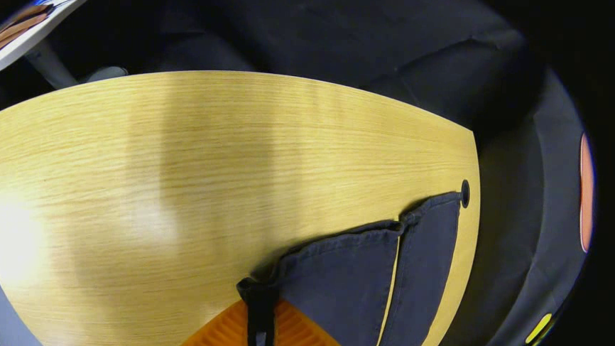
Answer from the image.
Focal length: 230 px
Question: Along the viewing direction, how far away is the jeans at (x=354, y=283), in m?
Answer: 0.191 m

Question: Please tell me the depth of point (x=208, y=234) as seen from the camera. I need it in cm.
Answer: 13.2 cm

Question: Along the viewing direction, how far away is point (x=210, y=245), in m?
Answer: 0.132 m

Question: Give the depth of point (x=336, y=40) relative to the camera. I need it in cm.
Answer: 52.5 cm

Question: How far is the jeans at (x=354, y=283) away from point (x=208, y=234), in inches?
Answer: 5.7 in

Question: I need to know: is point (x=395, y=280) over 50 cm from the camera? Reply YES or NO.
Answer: NO

